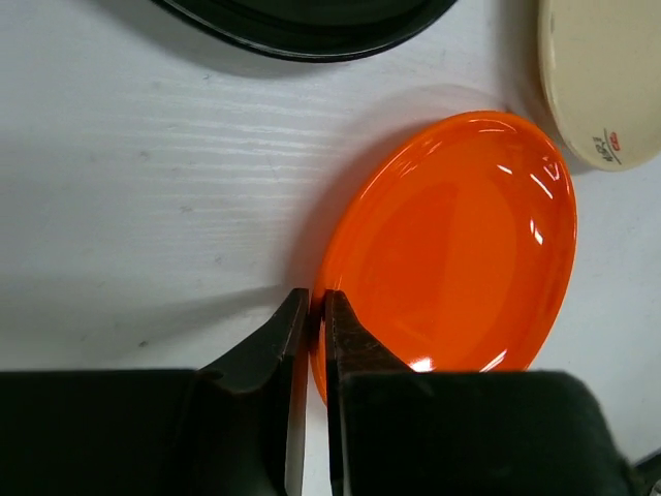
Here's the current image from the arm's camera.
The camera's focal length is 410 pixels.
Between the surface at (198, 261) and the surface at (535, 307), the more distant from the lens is the surface at (535, 307).
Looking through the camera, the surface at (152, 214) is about 12.7 centimeters away.
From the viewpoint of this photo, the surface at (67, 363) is 13.0 centimeters away.
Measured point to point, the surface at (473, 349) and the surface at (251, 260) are 12.9 centimeters apart.
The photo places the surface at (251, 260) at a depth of 14.7 centimeters.
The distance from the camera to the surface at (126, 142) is 11.7 centimeters.
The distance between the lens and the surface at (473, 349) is 20.9 centimeters.
